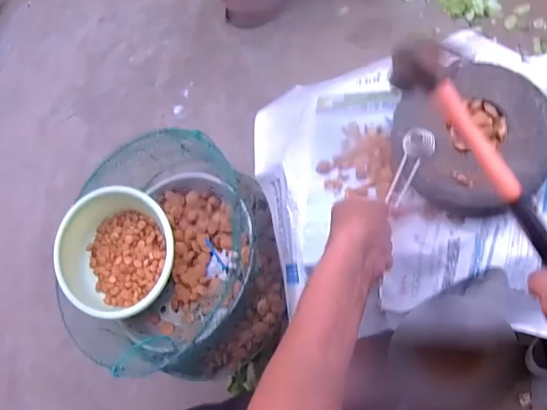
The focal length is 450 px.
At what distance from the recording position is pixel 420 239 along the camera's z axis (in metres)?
0.529

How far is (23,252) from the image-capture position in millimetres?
1596

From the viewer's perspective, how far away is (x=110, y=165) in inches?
32.38

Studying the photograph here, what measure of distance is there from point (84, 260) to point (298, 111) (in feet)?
1.626

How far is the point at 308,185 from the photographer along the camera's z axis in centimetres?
62.6

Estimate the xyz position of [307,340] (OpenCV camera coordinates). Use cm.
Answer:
(2.5, 11.3, 36.7)

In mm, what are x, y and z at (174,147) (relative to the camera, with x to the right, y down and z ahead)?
(-181, -101, 790)

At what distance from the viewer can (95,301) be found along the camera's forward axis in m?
0.794

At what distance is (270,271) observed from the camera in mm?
768

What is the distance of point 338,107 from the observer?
2.162 ft

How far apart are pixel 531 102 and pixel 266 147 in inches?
15.38

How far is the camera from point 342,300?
38.8 centimetres

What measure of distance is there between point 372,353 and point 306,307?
1.577 ft

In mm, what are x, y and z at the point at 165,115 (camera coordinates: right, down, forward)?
(-389, -309, 1534)

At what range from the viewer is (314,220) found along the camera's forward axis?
0.605 m
